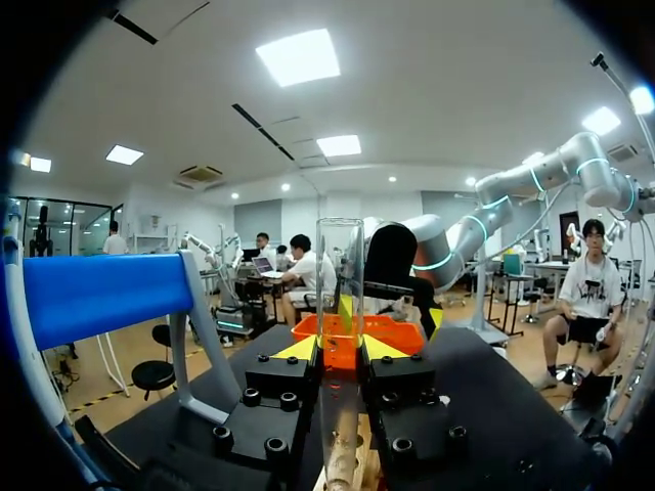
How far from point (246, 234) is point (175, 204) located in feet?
7.28

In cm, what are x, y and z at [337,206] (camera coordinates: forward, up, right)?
(532.5, 124.8, -2.3)

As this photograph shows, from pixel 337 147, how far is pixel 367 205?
2386mm

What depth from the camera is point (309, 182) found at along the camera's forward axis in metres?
4.46

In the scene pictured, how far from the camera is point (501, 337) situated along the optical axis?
1706 mm

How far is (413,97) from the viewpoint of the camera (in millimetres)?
1769

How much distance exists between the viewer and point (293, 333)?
45.1 centimetres

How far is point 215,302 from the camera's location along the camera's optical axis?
3.92 meters

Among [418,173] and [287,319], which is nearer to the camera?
[287,319]

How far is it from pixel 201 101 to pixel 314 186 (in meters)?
3.39

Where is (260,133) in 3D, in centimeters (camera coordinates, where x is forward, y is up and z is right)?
(242.6, 163.3, -103.3)

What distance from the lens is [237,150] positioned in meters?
2.81

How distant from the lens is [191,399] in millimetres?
250

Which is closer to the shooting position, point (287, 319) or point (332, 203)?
point (287, 319)

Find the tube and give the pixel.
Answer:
(340, 268)

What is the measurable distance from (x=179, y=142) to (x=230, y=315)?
97.33 inches

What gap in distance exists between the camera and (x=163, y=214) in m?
3.54

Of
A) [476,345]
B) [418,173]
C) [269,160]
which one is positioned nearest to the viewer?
[476,345]
